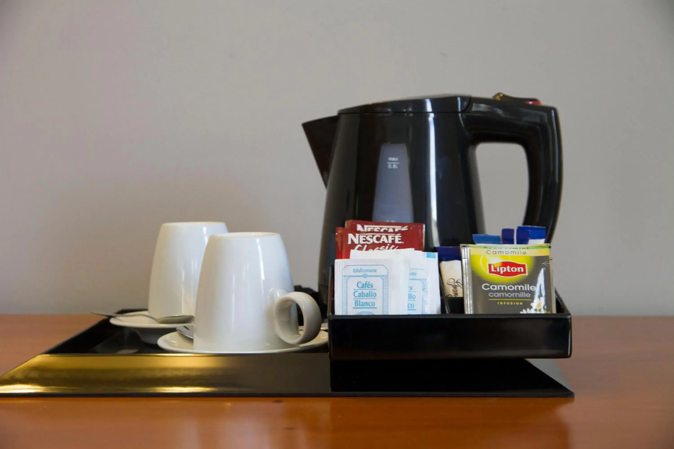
Determine whether the black electric kettle is positioned at a distance of less than 49 centimeters from the camera. True or false? Answer: false
What's the distance from my viewpoint to the white ceramic cup at (249, 297)? Answer: 70.2 centimeters
Tell me the distance from the camera to the spot at pixel (553, 344). Answer: 64.5 centimeters
How far off is the kettle lid from whoever took this picture? Answer: 78.6 centimeters
Measured from the camera, is the black rectangular tray at (451, 334) farther than the metal spoon at (157, 320)? True or false? Answer: false
how far between the white ceramic cup at (249, 297) and the black rectangular tray at (451, 334) Answer: 15.5 centimeters
What's the camera depth reading for the white saucer at (188, 345)? Answer: 72.9 centimeters
